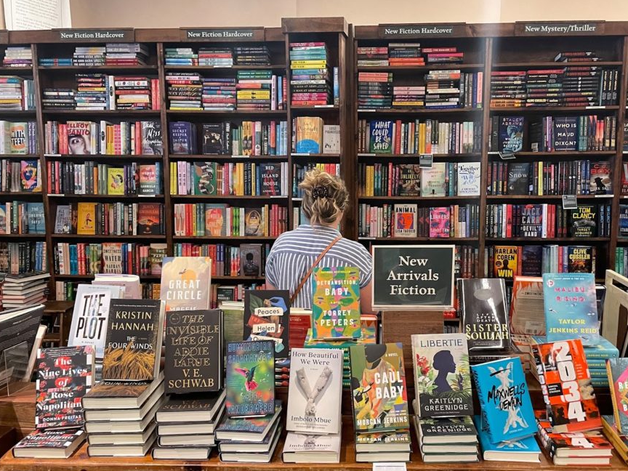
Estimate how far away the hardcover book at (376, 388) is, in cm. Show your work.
Opposite edges: (375, 344), (381, 432)
True size ≈ 25.5 cm
Size in pixels = √((381 - 375)² + (432 - 344)²) = 88 px
Focal length ≈ 480 px
Depth = focal length · true size / size in pixels = 480 · 25.5 / 88 = 139.1 cm
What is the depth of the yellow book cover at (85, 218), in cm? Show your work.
Opposite edges: (86, 202), (86, 235)
True size ≈ 26.6 cm
Size in pixels = 235 - 202 = 33 px
Depth = focal length · true size / size in pixels = 480 · 26.6 / 33 = 386.9 cm
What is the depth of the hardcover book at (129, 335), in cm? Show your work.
Opposite edges: (133, 299), (133, 382)
True size ≈ 24.9 cm
Size in pixels = 382 - 299 = 83 px
Depth = focal length · true size / size in pixels = 480 · 24.9 / 83 = 144.0 cm
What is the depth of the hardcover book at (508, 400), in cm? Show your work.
Opposite edges: (496, 360), (513, 441)
True size ≈ 23.5 cm
Size in pixels = √((513 - 496)² + (441 - 360)²) = 83 px
Depth = focal length · true size / size in pixels = 480 · 23.5 / 83 = 135.9 cm
